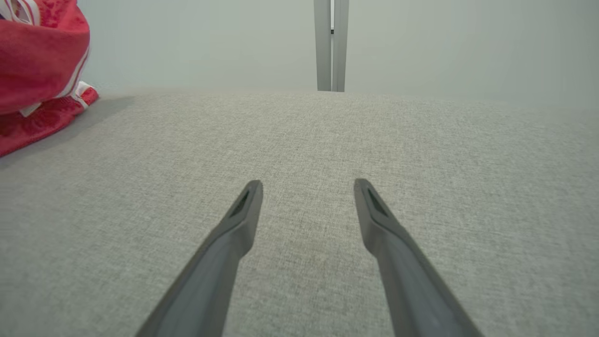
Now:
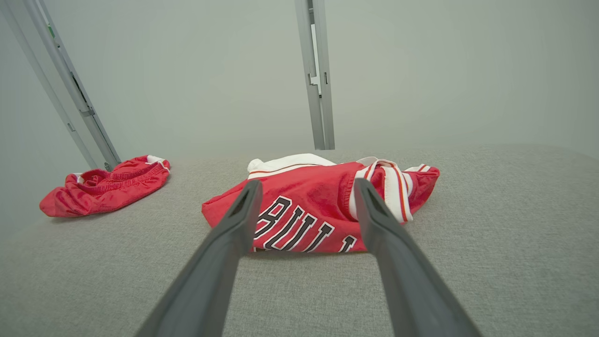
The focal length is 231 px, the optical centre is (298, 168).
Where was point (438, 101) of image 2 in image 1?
[504, 35]
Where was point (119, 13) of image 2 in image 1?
out of view
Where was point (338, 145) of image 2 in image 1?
[348, 87]
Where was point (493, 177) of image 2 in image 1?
out of view
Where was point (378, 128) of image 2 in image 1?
[409, 68]
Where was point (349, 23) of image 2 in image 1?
out of view
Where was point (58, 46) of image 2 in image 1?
out of view
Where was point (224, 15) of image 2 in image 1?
out of view
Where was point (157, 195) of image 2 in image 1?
[47, 143]
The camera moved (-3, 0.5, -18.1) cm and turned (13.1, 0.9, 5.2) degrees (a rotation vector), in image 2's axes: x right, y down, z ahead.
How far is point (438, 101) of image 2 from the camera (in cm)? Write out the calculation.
Same point in image 1: (504, 35)
Lens distortion: too large to triangulate
Depth by eye ≈ 68.3 cm
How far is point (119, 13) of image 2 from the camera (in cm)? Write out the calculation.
Same point in image 1: out of view, so can't triangulate
Depth by eye ≈ 79.3 cm
